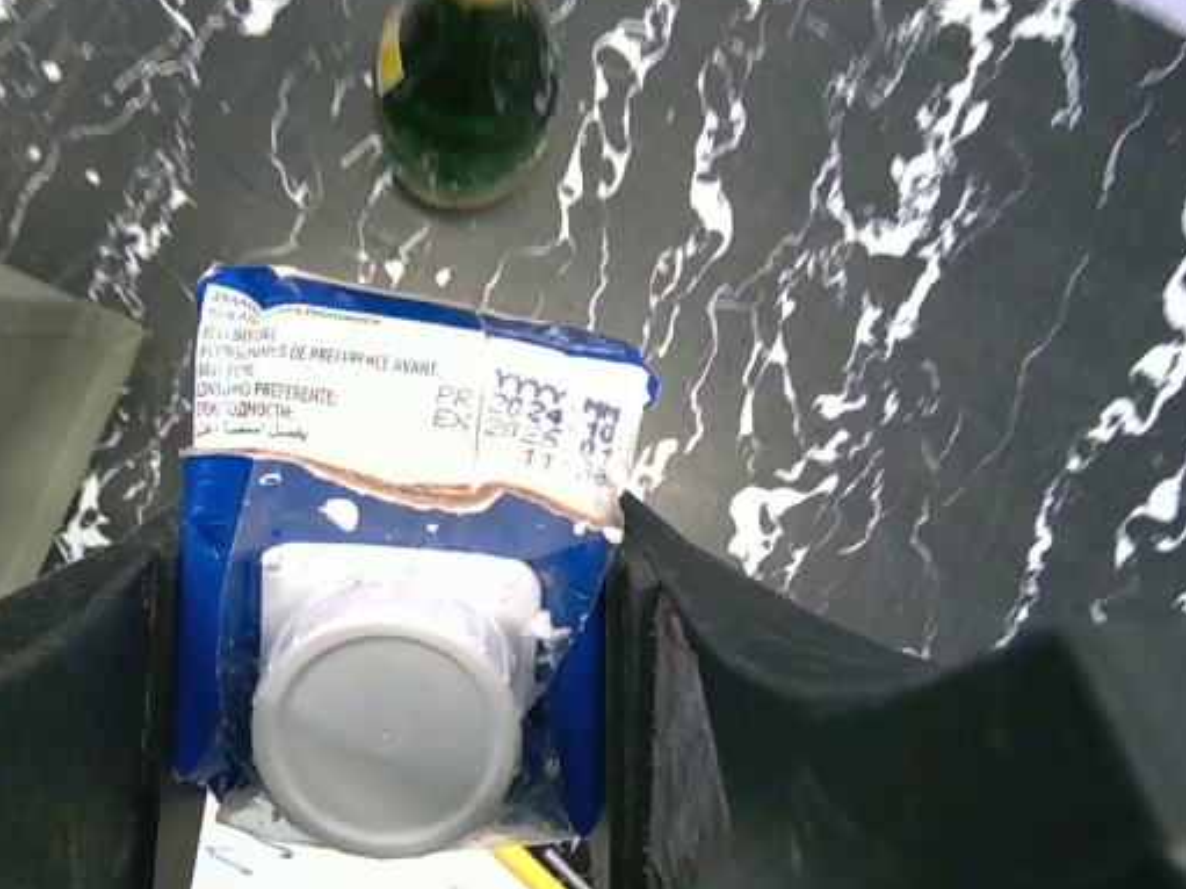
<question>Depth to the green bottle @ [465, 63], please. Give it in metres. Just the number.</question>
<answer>0.262</answer>
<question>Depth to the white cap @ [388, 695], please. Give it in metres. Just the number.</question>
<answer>0.095</answer>
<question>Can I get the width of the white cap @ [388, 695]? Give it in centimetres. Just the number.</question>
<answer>2.8</answer>
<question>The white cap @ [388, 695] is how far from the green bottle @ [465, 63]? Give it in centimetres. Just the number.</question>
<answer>20.8</answer>
